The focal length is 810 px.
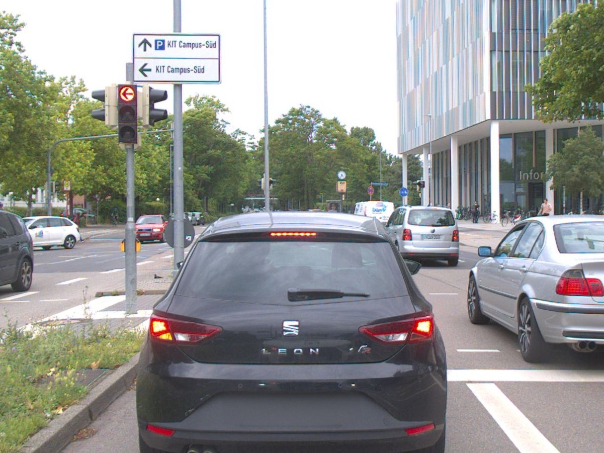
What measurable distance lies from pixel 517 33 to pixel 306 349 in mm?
65564

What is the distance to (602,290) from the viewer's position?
669 centimetres

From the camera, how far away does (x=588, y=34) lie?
21368 millimetres

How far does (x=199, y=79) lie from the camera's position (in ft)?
52.5

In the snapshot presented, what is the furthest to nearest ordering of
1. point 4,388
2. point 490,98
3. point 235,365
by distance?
point 490,98 → point 4,388 → point 235,365

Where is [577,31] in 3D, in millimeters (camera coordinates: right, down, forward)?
(7253, -4898, 20966)

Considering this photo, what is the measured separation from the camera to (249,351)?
4.08 metres

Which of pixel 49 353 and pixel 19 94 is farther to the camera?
pixel 19 94

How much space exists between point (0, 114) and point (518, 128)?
154 ft

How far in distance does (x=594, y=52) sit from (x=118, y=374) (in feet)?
56.8

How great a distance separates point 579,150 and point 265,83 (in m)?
20.7

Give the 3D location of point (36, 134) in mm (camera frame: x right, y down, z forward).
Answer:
(-15481, -5125, 48078)

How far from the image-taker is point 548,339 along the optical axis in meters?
7.58

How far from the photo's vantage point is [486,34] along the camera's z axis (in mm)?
65349

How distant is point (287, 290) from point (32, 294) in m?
13.3

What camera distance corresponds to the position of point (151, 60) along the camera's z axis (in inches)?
631

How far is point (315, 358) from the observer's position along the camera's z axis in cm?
404

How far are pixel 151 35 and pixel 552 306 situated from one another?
36.2ft

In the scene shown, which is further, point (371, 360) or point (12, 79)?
point (12, 79)

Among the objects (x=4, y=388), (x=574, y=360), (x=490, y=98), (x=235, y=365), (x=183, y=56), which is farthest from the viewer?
(x=490, y=98)

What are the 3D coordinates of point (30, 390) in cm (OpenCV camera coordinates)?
(-195, 113, 596)

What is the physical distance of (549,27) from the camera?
21.7 m

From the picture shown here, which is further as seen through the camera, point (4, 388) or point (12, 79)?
point (12, 79)
